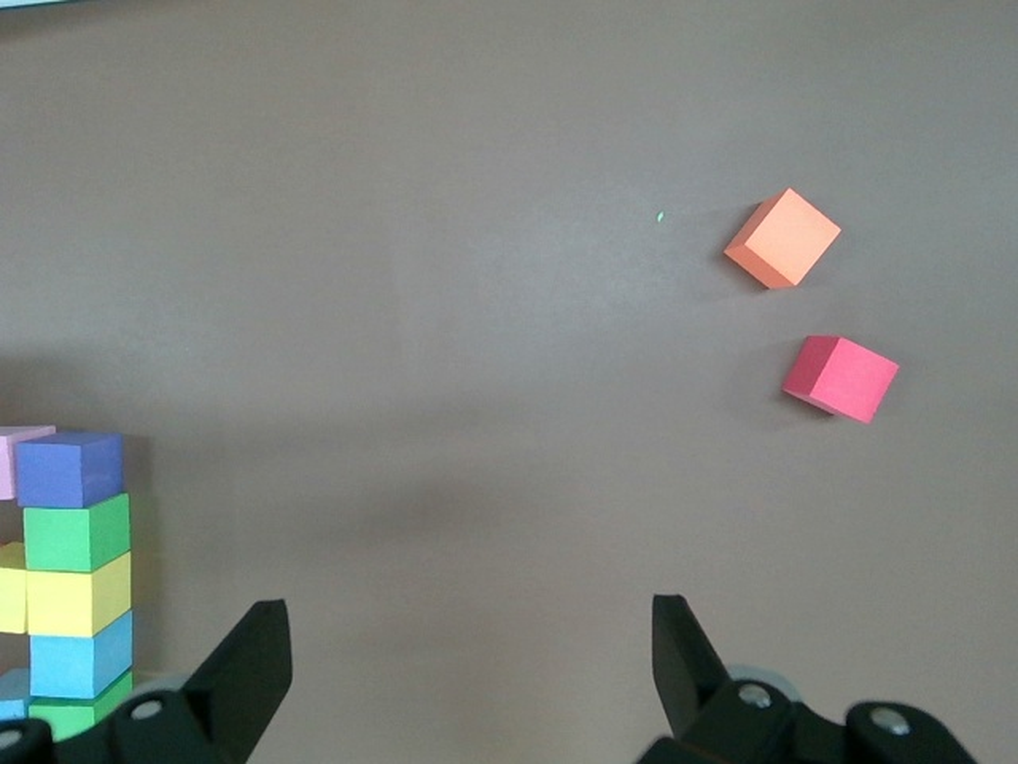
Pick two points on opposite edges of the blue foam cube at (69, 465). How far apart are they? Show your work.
Real span ≈ 6.8 cm
Edges: (69, 433), (69, 506)
Span in pixels = 506 - 433 = 73 px
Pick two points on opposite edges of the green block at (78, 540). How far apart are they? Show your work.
Real span ≈ 5.9 cm
Edges: (74, 509), (83, 572)
Span in pixels = √((83 - 74)² + (572 - 509)²) = 64 px
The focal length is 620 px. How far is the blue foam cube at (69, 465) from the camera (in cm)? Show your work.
Distance = focal length × real span / span in pixels = 620 × 6.8 / 73 = 57.8 cm
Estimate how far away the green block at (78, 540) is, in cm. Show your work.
Distance = focal length × real span / span in pixels = 620 × 5.9 / 64 = 57.2 cm
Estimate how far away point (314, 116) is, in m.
0.58
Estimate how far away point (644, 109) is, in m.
0.58
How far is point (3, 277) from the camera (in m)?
0.60
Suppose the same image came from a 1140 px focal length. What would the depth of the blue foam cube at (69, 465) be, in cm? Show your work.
Distance = focal length × real span / span in pixels = 1140 × 6.8 / 73 = 106.2 cm
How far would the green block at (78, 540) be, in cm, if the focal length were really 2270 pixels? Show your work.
Distance = focal length × real span / span in pixels = 2270 × 5.9 / 64 = 209.3 cm
